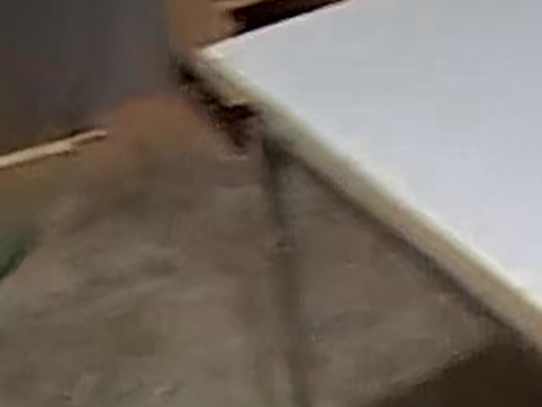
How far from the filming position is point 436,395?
187.1 cm

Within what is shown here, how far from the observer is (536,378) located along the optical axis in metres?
1.808

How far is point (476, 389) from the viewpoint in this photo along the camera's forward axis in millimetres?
1848

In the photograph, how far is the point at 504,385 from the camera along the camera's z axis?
1.832 meters

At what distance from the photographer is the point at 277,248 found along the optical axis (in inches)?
94.97

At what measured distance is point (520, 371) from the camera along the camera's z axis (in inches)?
71.63

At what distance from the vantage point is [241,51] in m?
1.411
